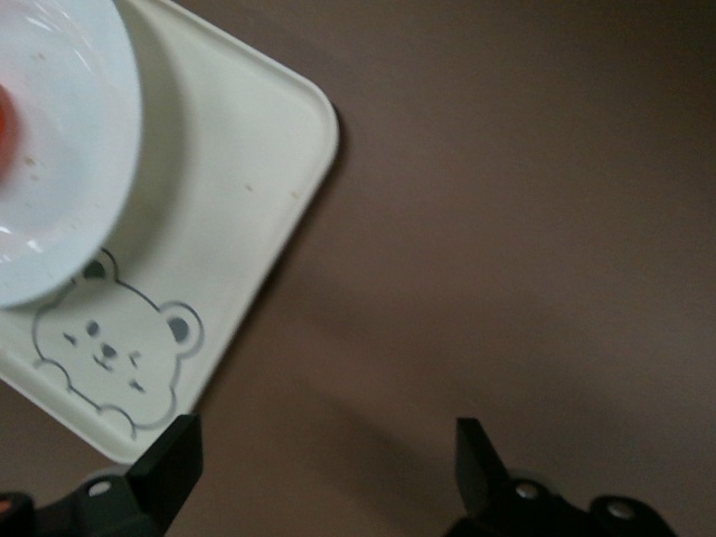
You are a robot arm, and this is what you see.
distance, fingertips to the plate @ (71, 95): 269 millimeters
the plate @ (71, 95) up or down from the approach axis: up
